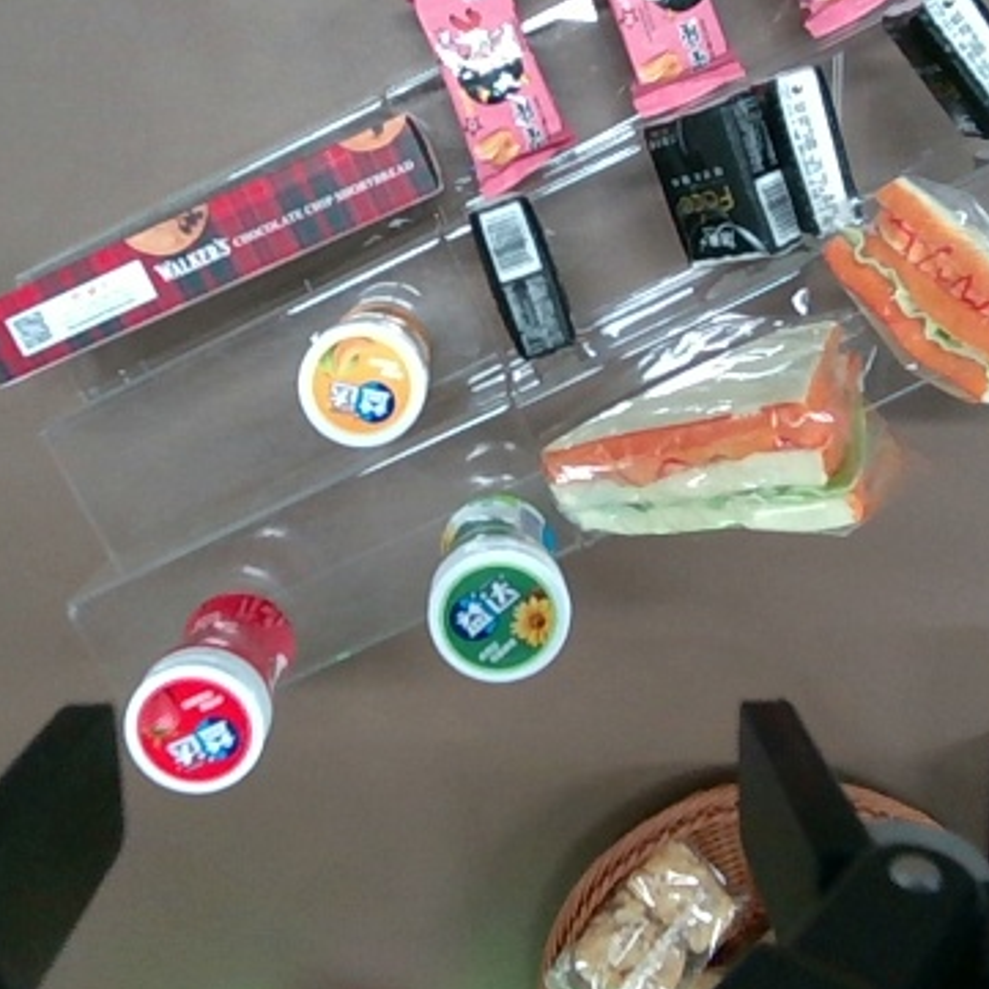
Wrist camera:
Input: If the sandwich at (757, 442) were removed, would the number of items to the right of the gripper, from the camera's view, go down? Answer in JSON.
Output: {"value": "yes"}
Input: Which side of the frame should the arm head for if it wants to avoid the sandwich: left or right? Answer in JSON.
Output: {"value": "left"}
